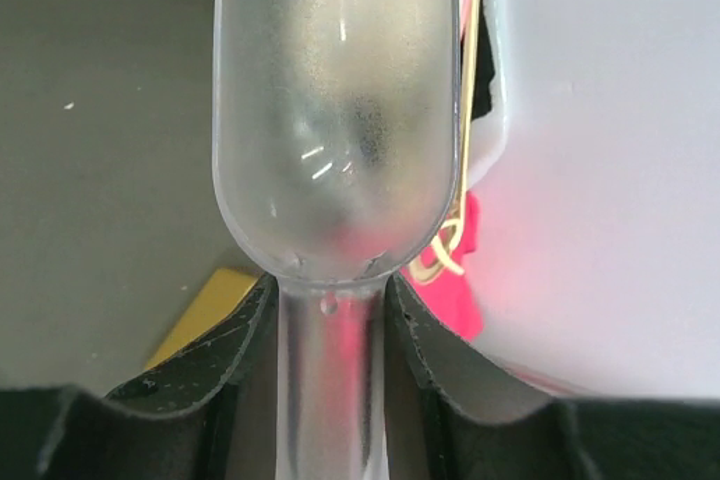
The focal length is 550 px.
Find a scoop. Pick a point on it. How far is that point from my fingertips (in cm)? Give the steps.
Where the fingertips would meet: pixel (335, 281), depth ≈ 14.9 cm
Scoop: pixel (335, 49), depth ≈ 12.3 cm
Forward = object depth - fingertip depth = 12.3 - 14.9 = -2.6 cm
Right of the fingertips ≈ 0.1 cm
Down from the fingertips ≈ -5.6 cm
Straight-line distance = sqrt(forward^2 + right^2 + down^2) = sqrt((-2.6)^2 + 0.1^2 + (-5.6)^2) = 6.2 cm
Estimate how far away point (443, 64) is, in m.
0.128
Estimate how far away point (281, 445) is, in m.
0.124
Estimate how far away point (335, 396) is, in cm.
12.1
